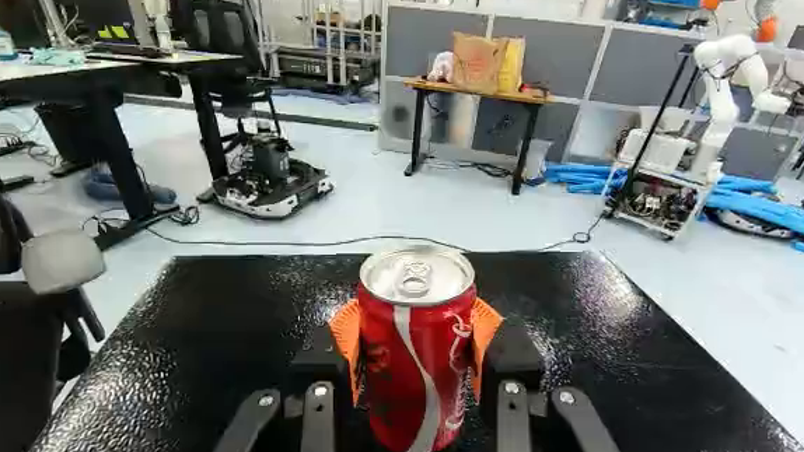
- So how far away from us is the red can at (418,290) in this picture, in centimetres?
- 15.6 centimetres
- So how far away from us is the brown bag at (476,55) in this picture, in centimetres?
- 203.0 centimetres
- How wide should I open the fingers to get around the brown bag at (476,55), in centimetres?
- 28.6 centimetres
